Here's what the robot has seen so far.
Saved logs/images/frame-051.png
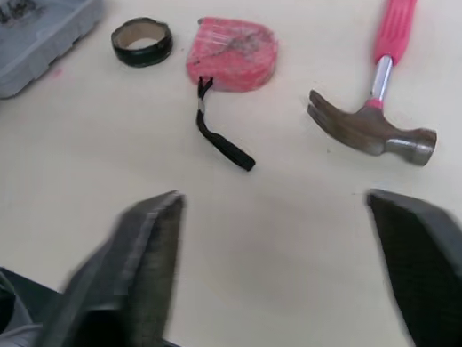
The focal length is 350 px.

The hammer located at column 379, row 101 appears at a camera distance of two hundred six millimetres.
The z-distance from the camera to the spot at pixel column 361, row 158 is one hundred ninety-five millimetres.
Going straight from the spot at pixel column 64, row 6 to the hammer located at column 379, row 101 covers two hundred fifty-five millimetres.
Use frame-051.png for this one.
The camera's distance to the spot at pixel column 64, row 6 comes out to two hundred eighty-seven millimetres.
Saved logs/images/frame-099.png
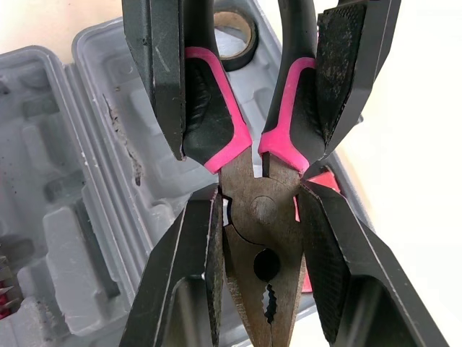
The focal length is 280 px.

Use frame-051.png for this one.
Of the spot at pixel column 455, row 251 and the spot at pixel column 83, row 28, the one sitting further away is the spot at pixel column 83, row 28.
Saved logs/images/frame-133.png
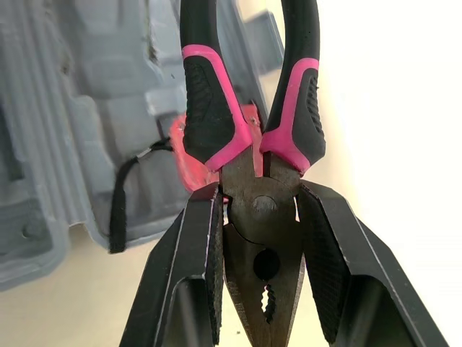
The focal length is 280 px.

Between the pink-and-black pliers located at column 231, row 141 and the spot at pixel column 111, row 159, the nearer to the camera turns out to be the pink-and-black pliers located at column 231, row 141.
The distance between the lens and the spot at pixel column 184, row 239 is sixty-four millimetres.
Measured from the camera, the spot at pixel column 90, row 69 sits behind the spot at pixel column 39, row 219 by twenty-four millimetres.
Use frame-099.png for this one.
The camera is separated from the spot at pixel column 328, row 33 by ninety-one millimetres.
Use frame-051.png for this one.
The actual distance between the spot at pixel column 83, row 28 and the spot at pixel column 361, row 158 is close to two hundred thirty millimetres.
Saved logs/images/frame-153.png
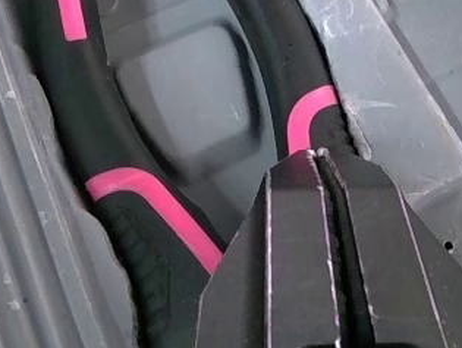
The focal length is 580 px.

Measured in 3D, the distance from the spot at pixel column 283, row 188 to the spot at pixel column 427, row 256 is twenty millimetres.
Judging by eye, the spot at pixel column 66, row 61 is one hundred thirteen millimetres from the camera.
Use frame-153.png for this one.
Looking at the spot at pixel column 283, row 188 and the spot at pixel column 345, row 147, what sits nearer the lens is the spot at pixel column 283, row 188.
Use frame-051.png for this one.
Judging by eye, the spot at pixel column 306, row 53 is two hundred fifty-two millimetres from the camera.
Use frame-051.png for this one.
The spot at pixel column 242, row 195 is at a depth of one hundred eighty-four millimetres.
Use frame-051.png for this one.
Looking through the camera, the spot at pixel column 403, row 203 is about eighty-four millimetres away.
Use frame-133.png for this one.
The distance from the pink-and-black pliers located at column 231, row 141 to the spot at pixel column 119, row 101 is one hundred fourteen millimetres.
